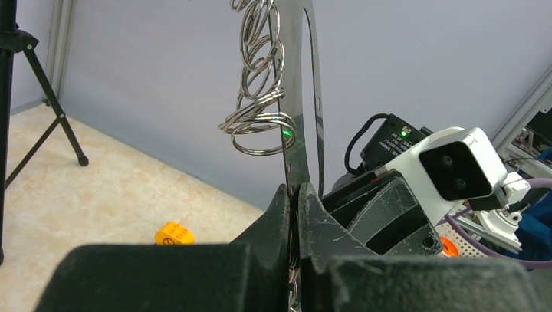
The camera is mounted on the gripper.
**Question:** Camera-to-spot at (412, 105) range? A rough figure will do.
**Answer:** 0.72 m.

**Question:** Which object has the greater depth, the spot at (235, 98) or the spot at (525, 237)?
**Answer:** The spot at (525, 237).

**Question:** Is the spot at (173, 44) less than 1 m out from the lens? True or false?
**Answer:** True.

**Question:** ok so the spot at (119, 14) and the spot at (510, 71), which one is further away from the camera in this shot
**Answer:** The spot at (119, 14).

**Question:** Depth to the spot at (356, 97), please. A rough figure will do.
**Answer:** 0.74 m.

